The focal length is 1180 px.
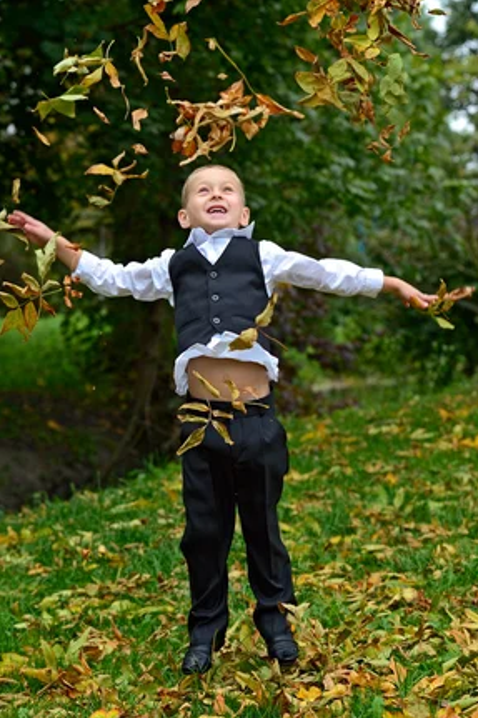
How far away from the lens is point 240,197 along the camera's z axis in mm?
4099

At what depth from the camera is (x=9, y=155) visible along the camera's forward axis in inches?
471

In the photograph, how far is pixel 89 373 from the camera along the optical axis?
1454 cm

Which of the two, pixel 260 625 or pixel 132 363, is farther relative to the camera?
pixel 132 363

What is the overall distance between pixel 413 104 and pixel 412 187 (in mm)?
936

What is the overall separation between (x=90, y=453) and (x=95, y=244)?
3695 mm

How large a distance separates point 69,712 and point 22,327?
1275 millimetres

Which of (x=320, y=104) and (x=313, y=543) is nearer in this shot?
(x=320, y=104)

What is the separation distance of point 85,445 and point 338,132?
431 centimetres

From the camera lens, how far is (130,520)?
716 cm

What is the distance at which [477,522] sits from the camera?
20.3ft

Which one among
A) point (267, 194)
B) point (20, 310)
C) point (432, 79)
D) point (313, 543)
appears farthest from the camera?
point (432, 79)

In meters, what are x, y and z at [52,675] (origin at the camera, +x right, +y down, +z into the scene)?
(-0.67, 1.14, 4.29)

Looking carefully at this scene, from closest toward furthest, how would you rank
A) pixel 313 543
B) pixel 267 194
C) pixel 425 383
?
1. pixel 313 543
2. pixel 267 194
3. pixel 425 383

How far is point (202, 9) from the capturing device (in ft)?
33.5

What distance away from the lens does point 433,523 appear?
20.3 ft

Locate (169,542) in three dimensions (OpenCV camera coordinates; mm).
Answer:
(-376, 984, 6386)

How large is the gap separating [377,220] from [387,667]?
9930 mm

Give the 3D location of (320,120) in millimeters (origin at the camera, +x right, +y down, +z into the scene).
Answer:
(815, -2378, 11768)

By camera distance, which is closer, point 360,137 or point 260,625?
point 260,625

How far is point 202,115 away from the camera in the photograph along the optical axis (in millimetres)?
3967

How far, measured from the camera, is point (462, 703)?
359 centimetres

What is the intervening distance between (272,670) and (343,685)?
0.95ft
